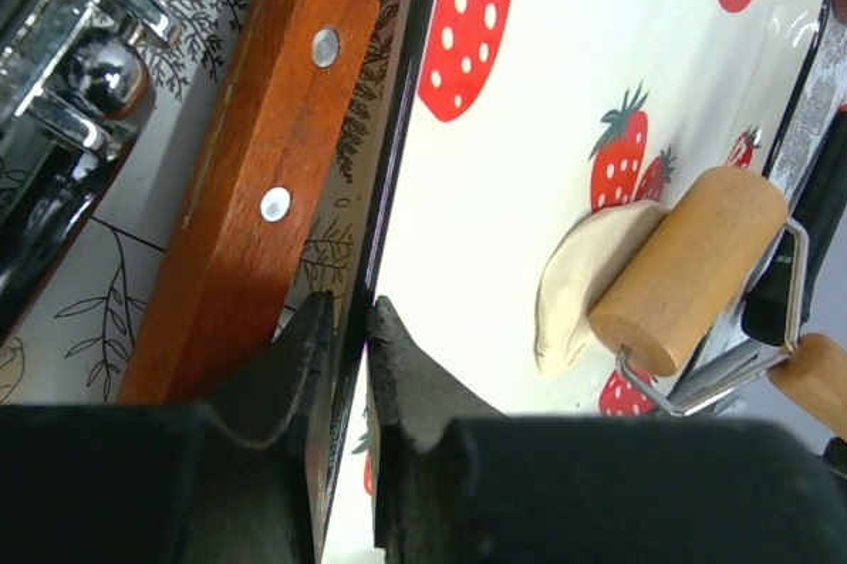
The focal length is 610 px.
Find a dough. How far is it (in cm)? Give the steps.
Location: (581, 287)
Edges: (536, 359), (626, 204)
Apparent size = √((626 − 536)² + (359 − 204)²) = 179 px
Real size ≈ 7.5 cm
Distance from the camera = focal length × real size / apparent size = 610 × 7.5 / 179 = 25.6 cm
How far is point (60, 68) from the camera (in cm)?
6.5
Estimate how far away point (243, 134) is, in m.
0.107
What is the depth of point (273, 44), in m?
0.106
